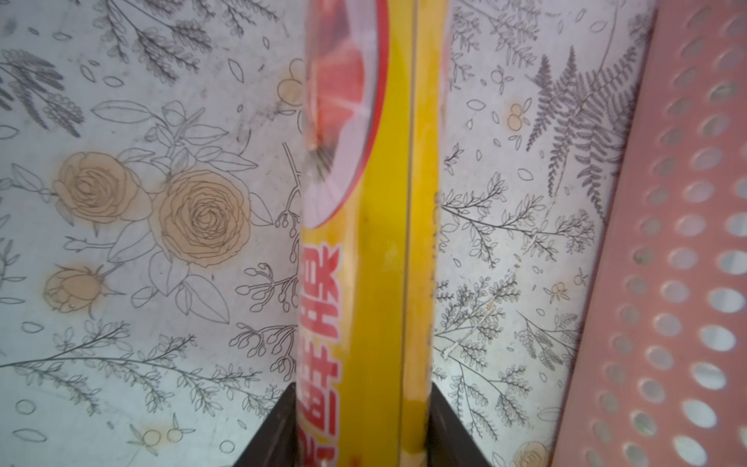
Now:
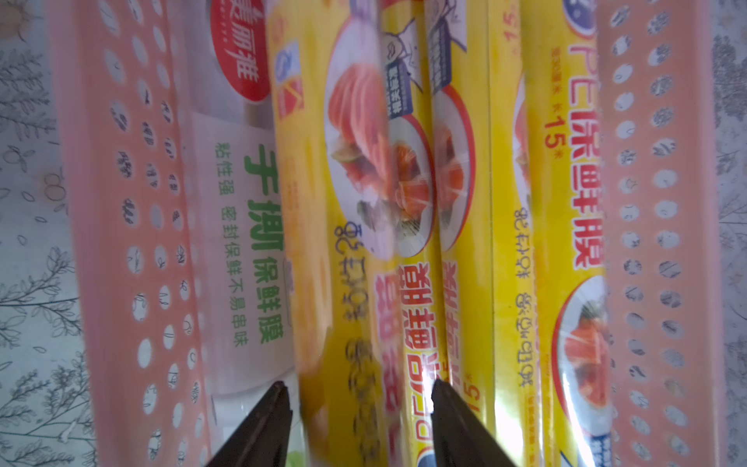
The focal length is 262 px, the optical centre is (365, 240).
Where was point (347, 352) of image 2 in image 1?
moved
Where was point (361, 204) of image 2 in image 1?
moved
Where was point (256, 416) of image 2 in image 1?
on the gripper
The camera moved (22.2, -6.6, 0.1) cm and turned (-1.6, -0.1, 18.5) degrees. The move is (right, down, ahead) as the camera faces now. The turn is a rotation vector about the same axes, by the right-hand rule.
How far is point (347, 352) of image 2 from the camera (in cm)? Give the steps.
In image 1: it moved, so can't triangulate
Estimated depth ~ 8.4 cm
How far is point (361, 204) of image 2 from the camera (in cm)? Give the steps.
In image 1: it moved, so can't triangulate
Estimated depth ~ 8.7 cm
